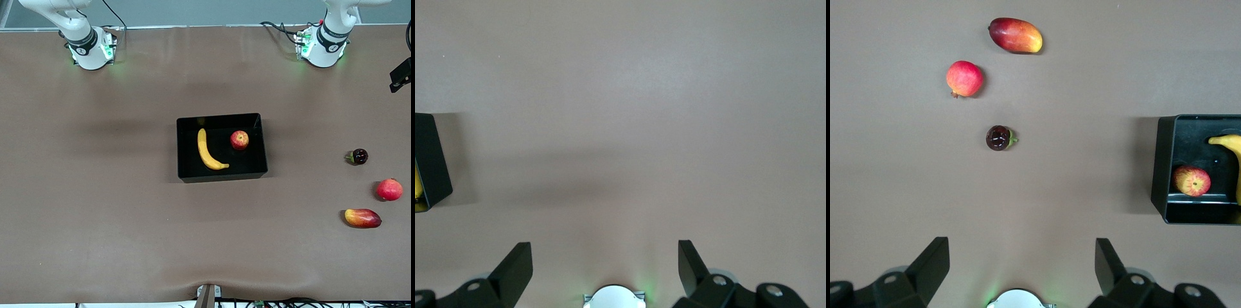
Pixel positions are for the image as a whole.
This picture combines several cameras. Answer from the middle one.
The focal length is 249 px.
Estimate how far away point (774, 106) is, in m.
0.652
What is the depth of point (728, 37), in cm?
62.0
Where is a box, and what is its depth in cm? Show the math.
Pixel: (429, 160)
Edges: (433, 116), (433, 205)
Size in the image = 205 - 116 = 89 px
Physical size ~ 23.2 cm
Depth = focal length * physical size / size in the image = 249 * 23.2 / 89 = 64.9 cm
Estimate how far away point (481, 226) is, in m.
0.720
